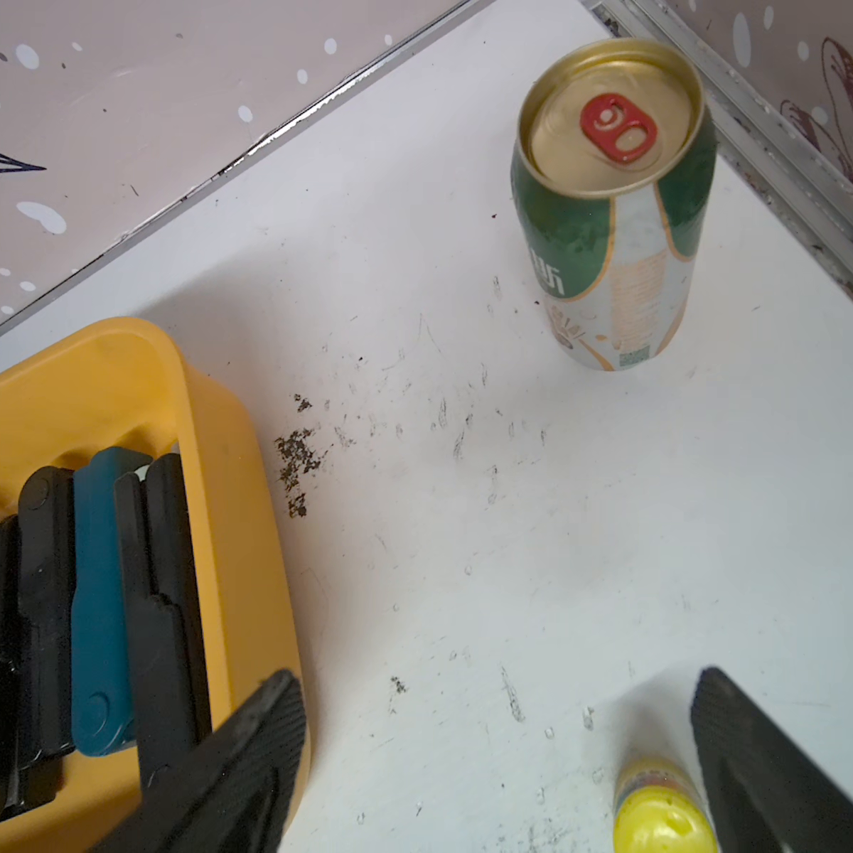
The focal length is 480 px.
**Question:** Find the gripper displacement, left-right and up-down in the camera view, that aligns it with the yellow cap. No need to be exact.
**Answer:** Right by 5 centimeters, down by 9 centimeters.

**Question:** Which direction and how far sideways to align the fingertips with the can at [612, 164]? No need to be exact.
**Answer:** Right by 3 centimeters.

**Question:** Teleop check — nudging the hand 1 centimeter forward, would it still be short of the yellow cap? (Y/N)
**Answer:** Y.

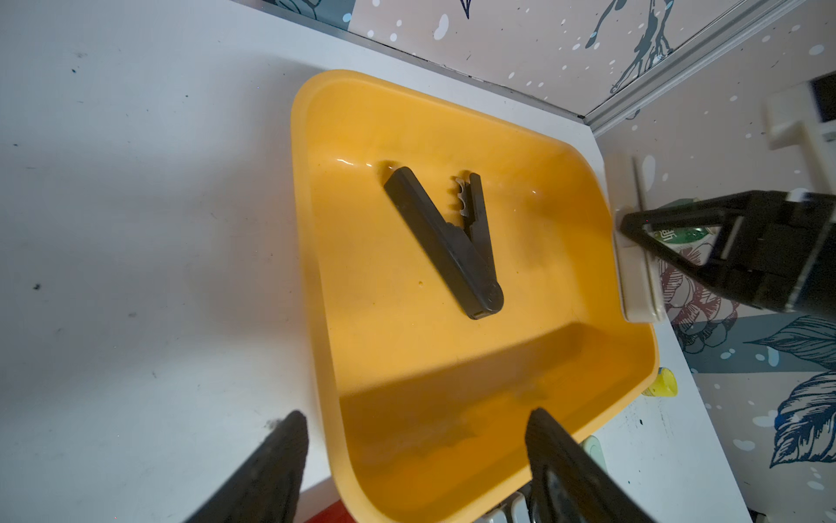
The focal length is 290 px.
**Question:** Which direction and how far sideways to align the fingertips with the black pruning pliers? No need to be exact.
**Answer:** Right by 4 centimeters.

**Question:** Teleop check — nudging the hand 22 centimeters forward, would it still be short of the black pruning pliers? (Y/N)
**Answer:** N.

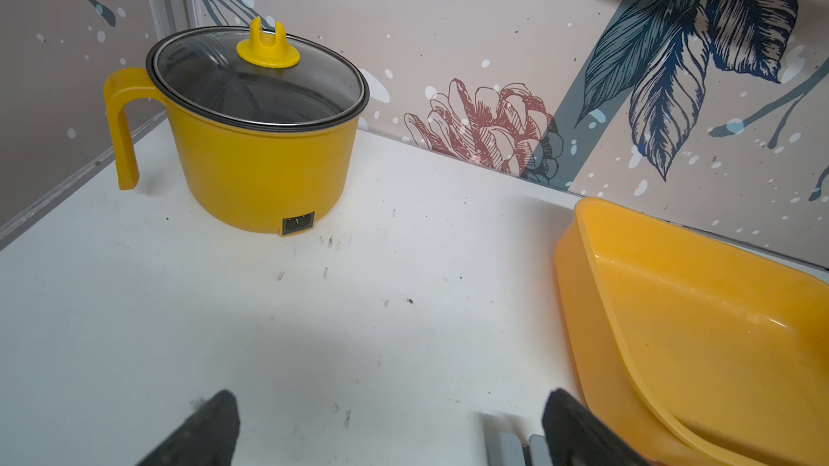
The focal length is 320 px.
**Question:** Which direction and how far sideways to align the fingertips with the yellow pot at [261, 115]? No need to be exact.
**Answer:** Left by 9 centimeters.

**Question:** Teleop check — nudging the hand 8 centimeters forward, would it still be short of the yellow pot at [261, 115]? (Y/N)
**Answer:** Y.

